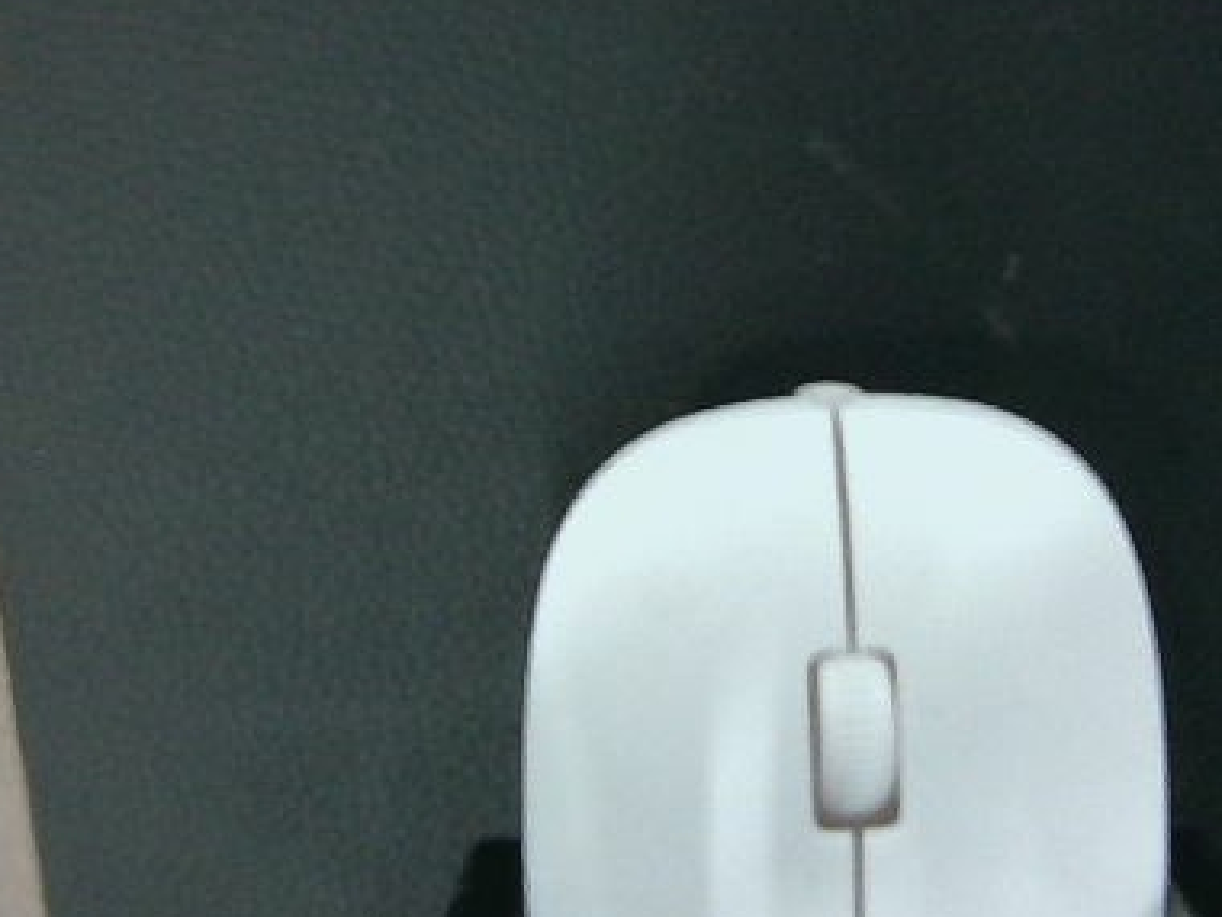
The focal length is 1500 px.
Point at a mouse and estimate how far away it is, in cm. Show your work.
Pixel: (844, 789)
Edge pixels: (525, 762), (1162, 762)
Apparent size = 1162 − 525 = 637 px
Actual size ≈ 5.7 cm
Distance from the camera = focal length × actual size / apparent size = 1500 × 5.7 / 637 = 13.4 cm
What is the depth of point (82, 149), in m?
0.141
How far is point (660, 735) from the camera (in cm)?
12.9
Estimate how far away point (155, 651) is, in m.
0.154
